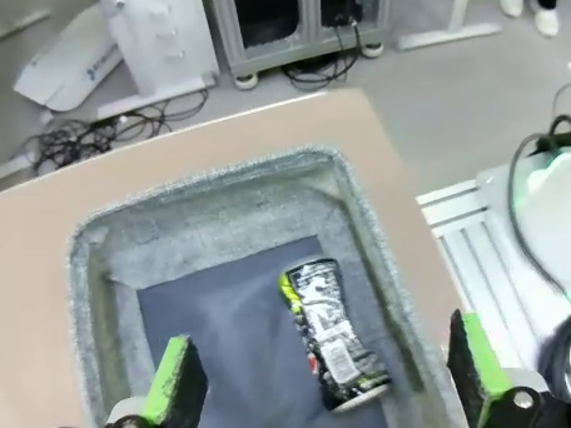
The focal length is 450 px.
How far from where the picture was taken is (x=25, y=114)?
1.680 m

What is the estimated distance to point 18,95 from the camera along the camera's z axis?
1.735 meters

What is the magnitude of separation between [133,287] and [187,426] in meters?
0.266

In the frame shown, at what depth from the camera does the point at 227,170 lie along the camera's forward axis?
0.330 meters

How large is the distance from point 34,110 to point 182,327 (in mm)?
1728

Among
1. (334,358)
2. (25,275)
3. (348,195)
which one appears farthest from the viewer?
(25,275)

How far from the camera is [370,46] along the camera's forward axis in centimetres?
167.5

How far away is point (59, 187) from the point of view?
437mm

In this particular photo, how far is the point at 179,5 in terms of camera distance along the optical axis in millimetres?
1382

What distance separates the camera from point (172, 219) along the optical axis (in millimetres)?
366

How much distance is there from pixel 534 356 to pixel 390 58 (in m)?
1.467

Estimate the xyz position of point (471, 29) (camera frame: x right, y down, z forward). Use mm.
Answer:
(791, -794, 1723)

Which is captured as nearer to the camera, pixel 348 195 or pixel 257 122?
pixel 348 195

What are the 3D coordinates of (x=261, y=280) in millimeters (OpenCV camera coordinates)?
(-20, 55, 370)

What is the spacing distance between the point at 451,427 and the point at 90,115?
1.721 m

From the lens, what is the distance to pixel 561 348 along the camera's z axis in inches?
16.73

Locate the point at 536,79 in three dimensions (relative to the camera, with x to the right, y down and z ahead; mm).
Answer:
(1021, -554, 1603)

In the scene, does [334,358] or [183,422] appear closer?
[183,422]

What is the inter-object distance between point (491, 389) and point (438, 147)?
1478mm

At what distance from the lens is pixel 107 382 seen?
29.5cm

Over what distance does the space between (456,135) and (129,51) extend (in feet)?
3.868

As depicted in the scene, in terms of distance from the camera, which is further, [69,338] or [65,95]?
[65,95]

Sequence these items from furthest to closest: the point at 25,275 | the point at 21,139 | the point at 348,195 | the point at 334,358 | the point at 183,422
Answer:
the point at 21,139 → the point at 25,275 → the point at 348,195 → the point at 334,358 → the point at 183,422
